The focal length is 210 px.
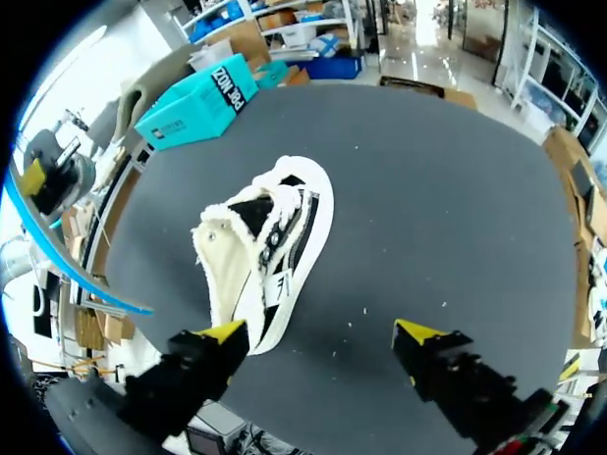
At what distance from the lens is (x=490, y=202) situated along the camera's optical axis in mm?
212

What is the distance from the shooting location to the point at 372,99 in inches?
14.32

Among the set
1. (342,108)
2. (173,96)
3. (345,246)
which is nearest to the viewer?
(345,246)

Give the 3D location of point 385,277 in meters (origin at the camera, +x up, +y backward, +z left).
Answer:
(-0.057, -0.220, -0.094)

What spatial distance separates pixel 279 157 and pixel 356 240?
0.203 m

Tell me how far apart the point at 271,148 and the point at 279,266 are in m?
0.251

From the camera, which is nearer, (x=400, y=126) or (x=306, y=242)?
(x=306, y=242)

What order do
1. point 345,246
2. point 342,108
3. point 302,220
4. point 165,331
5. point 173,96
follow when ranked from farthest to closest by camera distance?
point 173,96 → point 342,108 → point 165,331 → point 345,246 → point 302,220

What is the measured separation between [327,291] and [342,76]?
2154mm

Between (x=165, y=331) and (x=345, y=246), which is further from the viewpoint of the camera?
(x=165, y=331)

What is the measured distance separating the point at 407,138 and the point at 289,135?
215mm

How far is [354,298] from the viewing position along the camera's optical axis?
220 millimetres

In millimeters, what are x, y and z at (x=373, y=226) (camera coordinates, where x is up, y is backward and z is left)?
(3, -249, -88)

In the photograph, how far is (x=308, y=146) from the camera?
1.113 ft

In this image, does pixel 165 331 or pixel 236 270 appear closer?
pixel 236 270

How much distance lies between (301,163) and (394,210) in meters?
0.135

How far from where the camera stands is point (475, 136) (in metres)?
0.264

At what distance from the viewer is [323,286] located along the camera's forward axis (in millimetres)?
236

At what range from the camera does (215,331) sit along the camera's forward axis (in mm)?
88

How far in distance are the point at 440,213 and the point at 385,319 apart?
6.15 inches

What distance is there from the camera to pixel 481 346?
144 millimetres

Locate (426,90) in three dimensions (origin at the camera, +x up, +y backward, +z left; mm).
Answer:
(995, -1017, -829)

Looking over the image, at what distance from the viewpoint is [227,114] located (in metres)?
0.441
